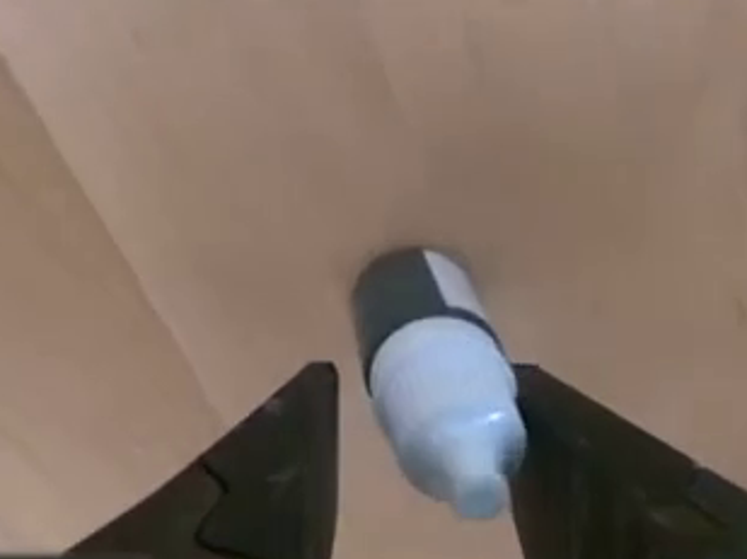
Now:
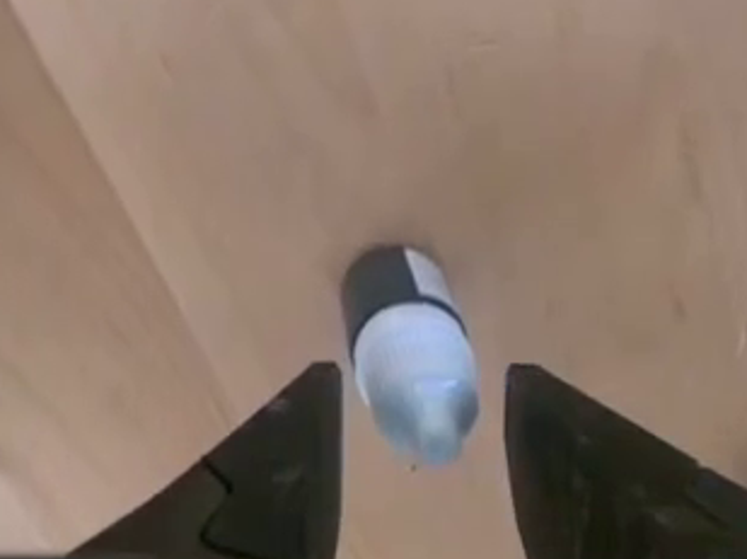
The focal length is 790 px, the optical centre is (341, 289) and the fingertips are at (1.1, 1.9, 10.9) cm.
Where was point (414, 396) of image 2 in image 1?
[448, 434]
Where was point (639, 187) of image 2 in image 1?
[694, 180]
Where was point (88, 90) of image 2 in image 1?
[49, 78]
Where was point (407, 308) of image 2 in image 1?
[434, 325]
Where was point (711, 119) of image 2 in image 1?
out of view
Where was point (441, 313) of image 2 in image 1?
[473, 329]
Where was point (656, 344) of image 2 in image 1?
[715, 356]
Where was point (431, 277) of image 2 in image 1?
[458, 284]
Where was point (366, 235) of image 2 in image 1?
[379, 237]
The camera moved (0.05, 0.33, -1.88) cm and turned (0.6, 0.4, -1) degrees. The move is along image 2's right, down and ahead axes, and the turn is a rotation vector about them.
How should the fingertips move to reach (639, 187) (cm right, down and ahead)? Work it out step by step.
In image 1: (694, 180)
Lens distortion: small
Without the rotation = (694, 180) rotated by (-0.6, -0.4, 1) degrees = (689, 195)
Parallax in x = 689 - 639 = 50 px
Pixels from centre = 689 - 341 = 348 px
Depth = (focal length * move right - pixels from centre * move ahead) / parallax = (790 * 0.05 - 348 * (-1.88)) / 50 = (39.5 - (-654.24)) / 50 = 693.74 / 50 = 13.9 cm
Right of the camera = (x - centre x) * depth / focal length = (639 - 341) * 13.9 / 790 = 5.2 cm
Down from the camera = (y - centre y) * depth / focal length = (187 - 289) * 13.9 / 790 = -1.8 cm
Offset = (right, down, depth) - fingertips = (5.2, -1.8, 13.9) - (1.1, 1.9, 10.9) = (4.1, -3.7, 3.0) cm
Is that point where the fingertips would close? no
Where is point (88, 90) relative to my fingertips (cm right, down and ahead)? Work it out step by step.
In image 1: (49, 78)
Lens distortion: small
Without the rotation = (49, 78) rotated by (-0.6, -0.4, 1) degrees = (47, 81)
Parallax in x = 47 - 88 = -41 px
Pixels from centre = 47 - 341 = -294 px
Depth = (focal length * move right - pixels from centre * move ahead) / parallax = (790 * 0.05 - (-294) * (-1.88)) / (-41) = (39.5 - 552.72) / (-41) = -513.22 / (-41) = 12.5 cm
Right of the camera = (x - centre x) * depth / focal length = (88 - 341) * 12.5 / 790 = -4.0 cm
Down from the camera = (y - centre y) * depth / focal length = (90 - 289) * 12.5 / 790 = -3.1 cm
Offset = (right, down, depth) - fingertips = (-4.0, -3.1, 12.5) - (1.1, 1.9, 10.9) = (-5.1, -5.0, 1.6) cm
Is that point where the fingertips would close? no
